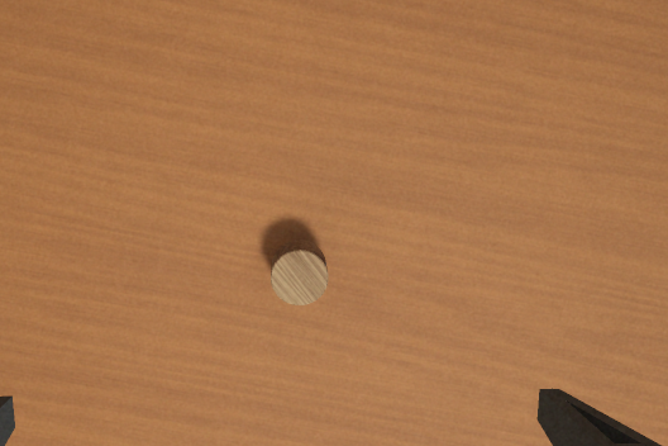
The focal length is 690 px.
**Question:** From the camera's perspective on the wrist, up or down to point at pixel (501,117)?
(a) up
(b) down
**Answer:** a

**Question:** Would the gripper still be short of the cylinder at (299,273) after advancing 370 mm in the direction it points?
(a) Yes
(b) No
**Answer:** b

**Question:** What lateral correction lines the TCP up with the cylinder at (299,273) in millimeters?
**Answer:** Right by 12 mm

